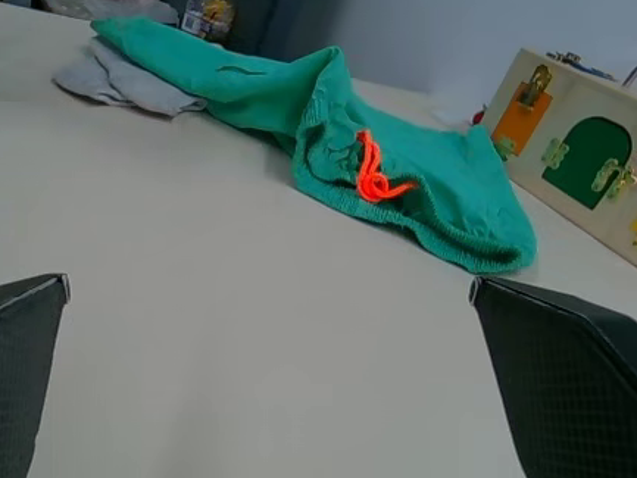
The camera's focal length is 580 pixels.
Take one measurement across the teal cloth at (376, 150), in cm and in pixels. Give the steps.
True size ≈ 40.1 cm
Edge pixels: (134, 17), (534, 237)
Size in pixels = √((534 - 134)² + (237 - 17)²) = 457 px
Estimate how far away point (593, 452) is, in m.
0.068
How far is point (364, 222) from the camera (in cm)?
43.0
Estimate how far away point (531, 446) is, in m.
0.082
